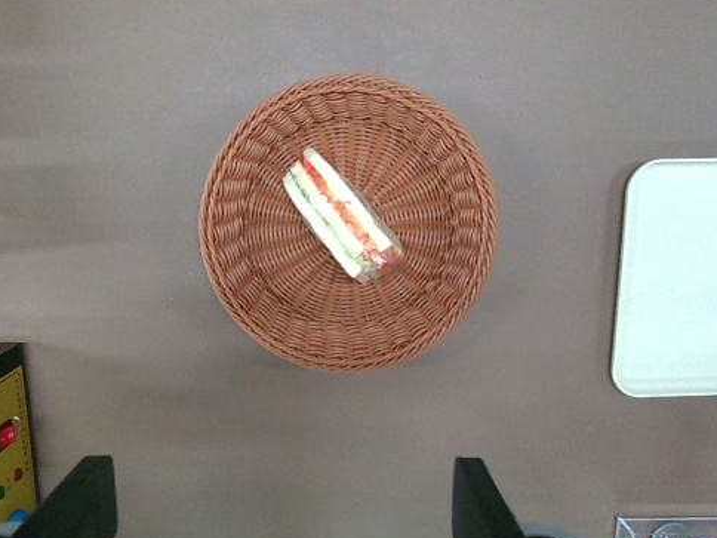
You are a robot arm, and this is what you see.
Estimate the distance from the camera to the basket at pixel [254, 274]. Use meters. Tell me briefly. Roughly 0.609 m.
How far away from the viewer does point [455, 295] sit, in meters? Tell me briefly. I'd say 0.594 m.
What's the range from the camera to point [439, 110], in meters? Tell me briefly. Roughly 0.550 m.
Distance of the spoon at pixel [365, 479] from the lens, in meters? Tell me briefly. I don't see the spoon anywhere in the frame.
